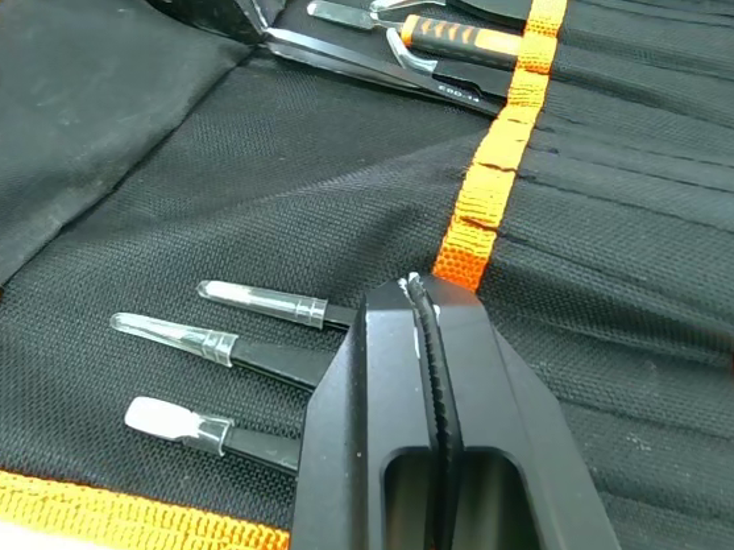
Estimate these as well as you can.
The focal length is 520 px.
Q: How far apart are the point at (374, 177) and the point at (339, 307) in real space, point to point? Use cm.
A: roughly 3.5 cm
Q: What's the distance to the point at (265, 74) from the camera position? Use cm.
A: roughly 15.4 cm
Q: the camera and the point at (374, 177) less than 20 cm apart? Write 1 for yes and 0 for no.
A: 1
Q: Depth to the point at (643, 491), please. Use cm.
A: roughly 8.5 cm
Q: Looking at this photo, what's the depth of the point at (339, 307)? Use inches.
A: roughly 4.1 in
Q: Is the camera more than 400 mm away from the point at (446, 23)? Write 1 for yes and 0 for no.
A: 0
